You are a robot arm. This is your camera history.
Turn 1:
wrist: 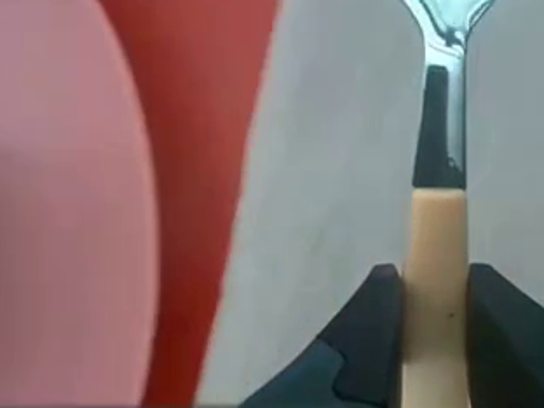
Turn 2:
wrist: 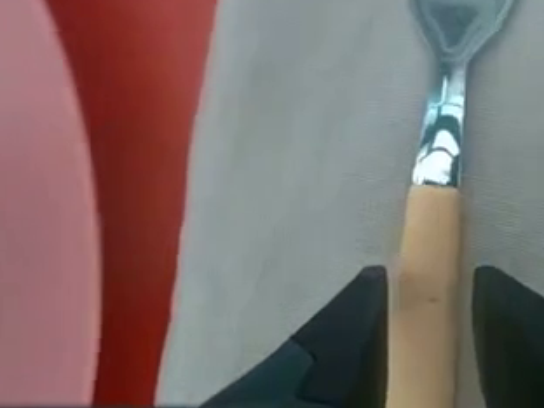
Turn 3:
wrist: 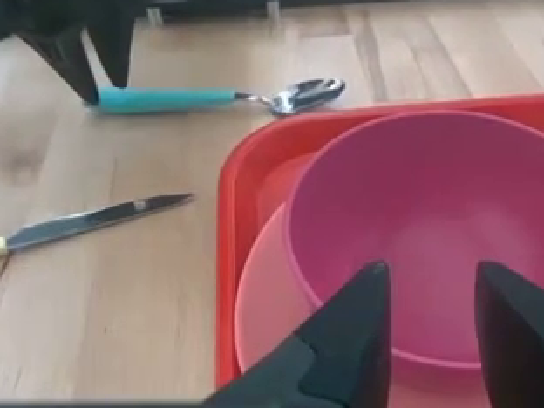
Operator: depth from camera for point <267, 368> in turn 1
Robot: Maybe 0.147 metres.
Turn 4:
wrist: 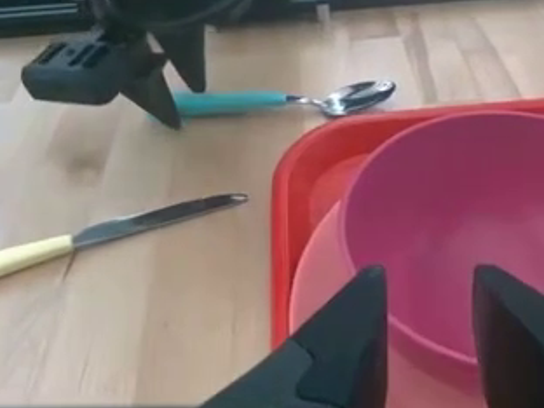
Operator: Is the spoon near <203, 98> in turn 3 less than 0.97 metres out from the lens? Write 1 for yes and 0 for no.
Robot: 1
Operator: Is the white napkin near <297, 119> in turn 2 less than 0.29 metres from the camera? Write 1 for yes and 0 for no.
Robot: 1
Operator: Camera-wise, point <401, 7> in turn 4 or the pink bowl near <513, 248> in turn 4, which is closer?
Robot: Going with the pink bowl near <513, 248> in turn 4.
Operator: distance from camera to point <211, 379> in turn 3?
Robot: 0.291 metres from the camera.
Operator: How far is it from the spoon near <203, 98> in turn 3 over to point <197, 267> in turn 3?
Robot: Roughly 0.158 metres.
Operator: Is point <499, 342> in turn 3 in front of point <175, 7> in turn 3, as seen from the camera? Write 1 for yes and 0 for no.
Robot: 1
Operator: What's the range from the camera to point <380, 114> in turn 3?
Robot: Looks like 0.394 metres.
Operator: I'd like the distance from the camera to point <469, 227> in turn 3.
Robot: The camera is 0.280 metres from point <469, 227> in turn 3.
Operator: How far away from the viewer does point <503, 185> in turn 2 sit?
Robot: Point <503, 185> in turn 2 sits about 0.099 metres away.
